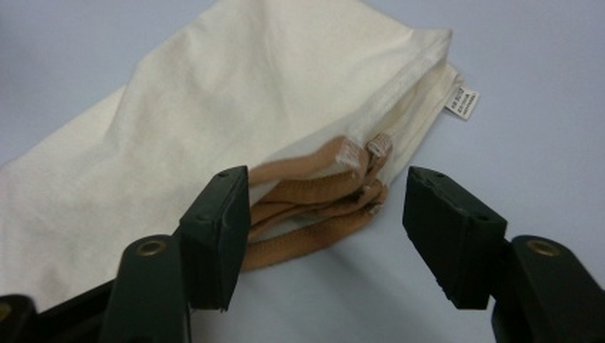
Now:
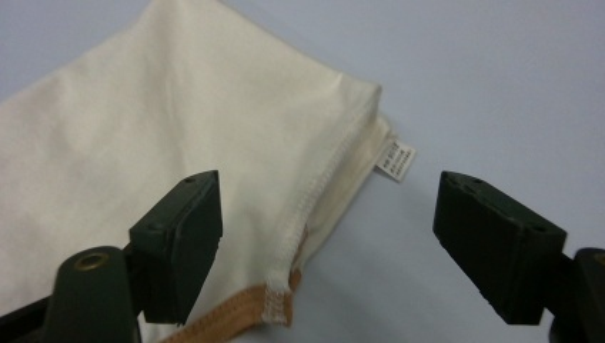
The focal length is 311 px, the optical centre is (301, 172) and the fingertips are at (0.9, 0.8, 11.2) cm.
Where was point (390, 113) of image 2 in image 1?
[457, 61]
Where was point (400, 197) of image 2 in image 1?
[465, 133]
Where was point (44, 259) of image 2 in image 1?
[189, 171]
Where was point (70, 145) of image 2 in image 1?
[200, 84]
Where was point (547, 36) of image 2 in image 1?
out of view
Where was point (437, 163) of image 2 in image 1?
[497, 105]
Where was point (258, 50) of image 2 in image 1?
[339, 9]
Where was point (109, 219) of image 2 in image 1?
[232, 144]
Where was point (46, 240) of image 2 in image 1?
[189, 157]
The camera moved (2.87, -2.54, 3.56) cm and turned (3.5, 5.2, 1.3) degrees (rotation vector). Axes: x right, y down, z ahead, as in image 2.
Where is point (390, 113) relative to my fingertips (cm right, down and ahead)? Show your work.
Match in image 1: (457, 61)
Lens distortion: small
Corrected for the turn = (457, 61) rotated by (-3.5, -5.2, -1.3) degrees = (418, 83)
Parallax in y = 83 - 113 = -30 px
Pixels from centre = 83 - 172 = -89 px
Depth = (focal length · move down - pixels from centre · move ahead) / parallax = (311 · (-2.54) - (-89) · 3.56) / (-30) = (-789.94 - (-316.84)) / (-30) = -473.1 / (-30) = 15.8 cm
Right of the camera = (x - centre x) · depth / focal length = (390 - 301) · 15.8 / 311 = 4.5 cm
Down from the camera = (y - centre y) · depth / focal length = (113 - 172) · 15.8 / 311 = -3.0 cm
Offset = (right, down, depth) - fingertips = (4.5, -3.0, 15.8) - (0.9, 0.8, 11.2) = (3.6, -3.8, 4.6) cm
If I closed now, would that point be between the fingertips? no
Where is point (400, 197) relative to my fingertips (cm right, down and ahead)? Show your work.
Match in image 1: (465, 133)
Lens distortion: small
Corrected for the turn = (465, 133) rotated by (-3.5, -5.2, -1.3) degrees = (429, 150)
Parallax in y = 150 - 197 = -47 px
Pixels from centre = 150 - 172 = -22 px
Depth = (focal length · move down - pixels from centre · move ahead) / parallax = (311 · (-2.54) - (-22) · 3.56) / (-47) = (-789.94 - (-78.32)) / (-47) = -711.62 / (-47) = 15.1 cm
Right of the camera = (x - centre x) · depth / focal length = (400 - 301) · 15.1 / 311 = 4.8 cm
Down from the camera = (y - centre y) · depth / focal length = (197 - 172) · 15.1 / 311 = 1.2 cm
Offset = (right, down, depth) - fingertips = (4.8, 1.2, 15.1) - (0.9, 0.8, 11.2) = (3.9, 0.4, 3.9) cm
If I closed now, would that point be between the fingertips? no
